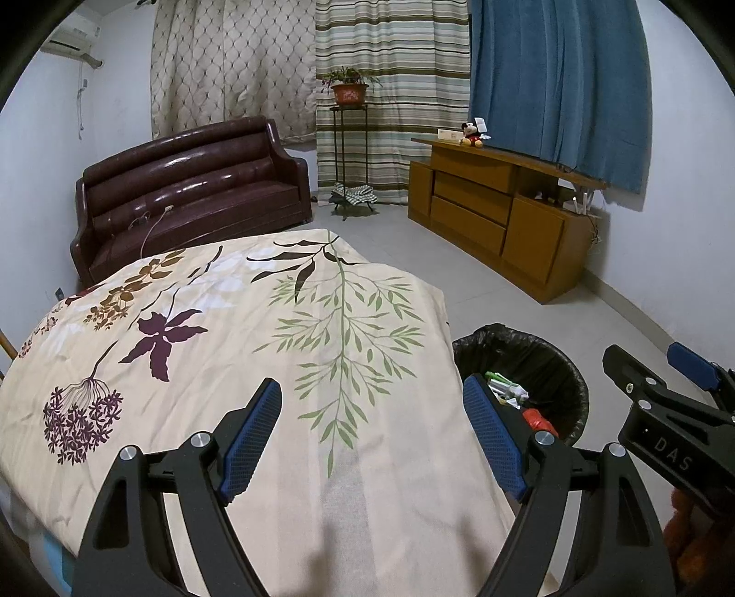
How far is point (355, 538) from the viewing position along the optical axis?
5.28 inches

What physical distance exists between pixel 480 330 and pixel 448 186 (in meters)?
1.517

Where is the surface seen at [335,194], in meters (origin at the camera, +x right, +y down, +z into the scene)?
(-0.306, -0.973, 2.246)

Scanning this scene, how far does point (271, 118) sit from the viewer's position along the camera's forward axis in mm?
2063

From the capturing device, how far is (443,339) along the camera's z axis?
0.289 m

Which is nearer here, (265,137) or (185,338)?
(185,338)

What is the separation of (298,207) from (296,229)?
181 millimetres

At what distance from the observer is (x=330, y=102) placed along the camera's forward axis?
202.2cm

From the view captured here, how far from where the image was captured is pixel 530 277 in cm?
132.9

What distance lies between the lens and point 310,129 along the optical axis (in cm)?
225.0

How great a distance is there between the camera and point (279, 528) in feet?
0.446

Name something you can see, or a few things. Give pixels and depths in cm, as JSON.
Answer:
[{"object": "dark leather sofa", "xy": [193, 193], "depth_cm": 177.5}, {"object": "wooden cabinet", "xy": [496, 216], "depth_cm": 140.7}, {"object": "plant stand", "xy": [349, 138], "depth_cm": 209.5}, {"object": "floral tablecloth", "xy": [230, 345], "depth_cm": 27.3}]

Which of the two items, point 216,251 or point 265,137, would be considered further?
point 265,137

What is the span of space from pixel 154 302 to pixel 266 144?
93.70 inches

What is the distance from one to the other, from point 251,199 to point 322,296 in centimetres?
178.7

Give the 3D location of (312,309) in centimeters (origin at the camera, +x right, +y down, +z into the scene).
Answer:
(-6.9, 0.1, 32.3)

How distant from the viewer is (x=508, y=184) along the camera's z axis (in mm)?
1220

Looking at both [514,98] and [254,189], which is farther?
[254,189]
